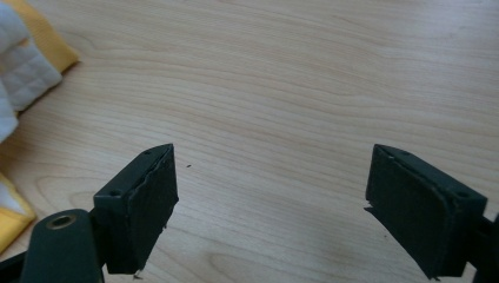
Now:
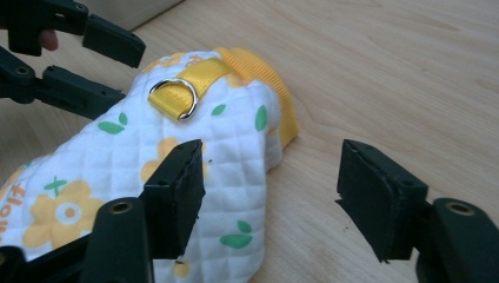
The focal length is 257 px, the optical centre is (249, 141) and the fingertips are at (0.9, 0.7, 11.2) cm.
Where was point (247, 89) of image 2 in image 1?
out of view
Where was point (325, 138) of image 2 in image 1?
[105, 58]
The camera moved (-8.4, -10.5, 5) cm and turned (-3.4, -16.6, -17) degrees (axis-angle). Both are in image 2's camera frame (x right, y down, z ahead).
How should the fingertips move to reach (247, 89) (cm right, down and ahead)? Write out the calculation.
Same point in image 1: out of view, so can't triangulate
Depth by eye ≈ 13.0 cm
Right of the camera = (x − centre x) × depth / focal length = (247 − 249) × 13.0 / 257 = -0.1 cm
Down from the camera = (y − centre y) × depth / focal length = (89 − 141) × 13.0 / 257 = -2.6 cm
From the fingertips = (right, down, depth) − fingertips = (-0.1, -2.6, 13.0) − (0.9, 0.7, 11.2) = (-1.0, -3.3, 1.8) cm
Between the fingers? no
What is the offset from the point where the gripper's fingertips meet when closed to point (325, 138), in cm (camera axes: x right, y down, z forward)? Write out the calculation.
Same point in image 1: (105, 58)
Lens distortion: small
Without the rotation = (105, 58) rotated by (3.4, 16.6, 17) degrees = (217, 24)
Disparity in y = 24 − 138 = -114 px
Pixels from centre = 24 − 141 = -117 px
Depth = (focal length × move down − pixels from centre × move ahead) / disparity = (257 × (-10.5) − (-117) × 5) / (-114) = (-2698.5 − (-585)) / (-114) = -2113.5 / (-114) = 18.5 cm
Right of the camera = (x − centre x) × depth / focal length = (325 − 249) × 18.5 / 257 = 5.5 cm
Down from the camera = (y − centre y) × depth / focal length = (138 − 141) × 18.5 / 257 = -0.2 cm
From the fingertips = (right, down, depth) − fingertips = (5.5, -0.2, 18.5) − (0.9, 0.7, 11.2) = (4.6, -0.9, 7.3) cm
Between the fingers? no
